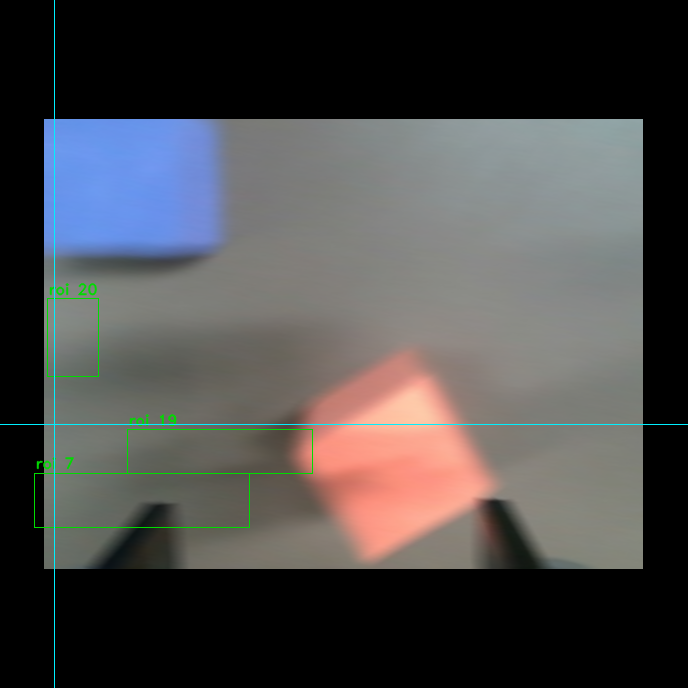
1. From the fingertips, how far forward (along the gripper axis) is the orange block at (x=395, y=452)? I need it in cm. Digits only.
4.5
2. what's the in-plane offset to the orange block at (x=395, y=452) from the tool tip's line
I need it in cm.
right: 2.4, up: 0.1
